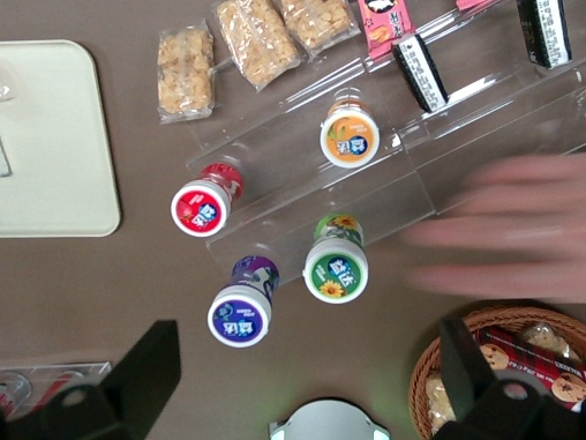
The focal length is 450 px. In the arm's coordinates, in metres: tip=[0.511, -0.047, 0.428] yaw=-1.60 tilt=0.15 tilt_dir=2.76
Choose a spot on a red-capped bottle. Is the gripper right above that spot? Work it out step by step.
Red-capped bottle: at (201, 206)
Spot straight below the gripper: (347, 149)
Offset right in the picture ≈ -0.144 m
Offset up in the picture ≈ -0.054 m
Picture right, in the arm's axes = (cos(yaw), sin(yaw)) = (cos(-1.60), sin(-1.60)) = (-0.029, -1.000)
Picture up, in the arm's axes = (-sin(yaw), cos(yaw)) = (1.000, -0.029)
Move = offset right * picture right + offset up * picture up = -0.144 * (-0.029, -1.000) + (-0.054) * (1.000, -0.029) = (-0.050, 0.146) m
New position = tip + move = (0.511, -0.047) + (-0.050, 0.146) = (0.461, 0.099) m
Distance to move = sqrt((-0.050)^2 + 0.146^2) = 0.154 m
Lined up (within 0.02 m)? 0.154 >= 0.02, so no
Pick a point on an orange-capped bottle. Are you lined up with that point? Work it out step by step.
Orange-capped bottle: at (351, 140)
Spot straight below the gripper: (347, 149)
Offset right in the picture ≈ 0.003 m
Offset up in the picture ≈ 0.008 m
Picture right, in the arm's axes = (cos(yaw), sin(yaw)) = (cos(-1.60), sin(-1.60)) = (-0.029, -1.000)
Picture up, in the arm's axes = (-sin(yaw), cos(yaw)) = (1.000, -0.029)
Move = offset right * picture right + offset up * picture up = 0.003 * (-0.029, -1.000) + 0.008 * (1.000, -0.029) = (0.008, -0.003) m
New position = tip + move = (0.511, -0.047) + (0.008, -0.003) = (0.519, -0.050) m
Distance to move = sqrt(0.008^2 + (-0.003)^2) = 0.009 m
Lined up (within 0.02 m)? 0.009 < 0.02, so yes
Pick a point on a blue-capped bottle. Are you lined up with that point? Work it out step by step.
Blue-capped bottle: at (241, 313)
Spot straight below the gripper: (347, 149)
Offset right in the picture ≈ -0.094 m
Offset up in the picture ≈ -0.134 m
Picture right, in the arm's axes = (cos(yaw), sin(yaw)) = (cos(-1.60), sin(-1.60)) = (-0.029, -1.000)
Picture up, in the arm's axes = (-sin(yaw), cos(yaw)) = (1.000, -0.029)
Move = offset right * picture right + offset up * picture up = -0.094 * (-0.029, -1.000) + (-0.134) * (1.000, -0.029) = (-0.131, 0.098) m
New position = tip + move = (0.511, -0.047) + (-0.131, 0.098) = (0.380, 0.051) m
Distance to move = sqrt((-0.131)^2 + 0.098^2) = 0.164 m
Lined up (within 0.02 m)? 0.164 >= 0.02, so no
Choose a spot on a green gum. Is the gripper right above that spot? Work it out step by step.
Green gum: at (337, 267)
Spot straight below the gripper: (347, 149)
Offset right in the picture ≈ -0.008 m
Offset up in the picture ≈ -0.088 m
Picture right, in the arm's axes = (cos(yaw), sin(yaw)) = (cos(-1.60), sin(-1.60)) = (-0.029, -1.000)
Picture up, in the arm's axes = (-sin(yaw), cos(yaw)) = (1.000, -0.029)
Move = offset right * picture right + offset up * picture up = -0.008 * (-0.029, -1.000) + (-0.088) * (1.000, -0.029) = (-0.088, 0.011) m
New position = tip + move = (0.511, -0.047) + (-0.088, 0.011) = (0.423, -0.036) m
Distance to move = sqrt((-0.088)^2 + 0.011^2) = 0.089 m
Lined up (within 0.02 m)? 0.089 >= 0.02, so no
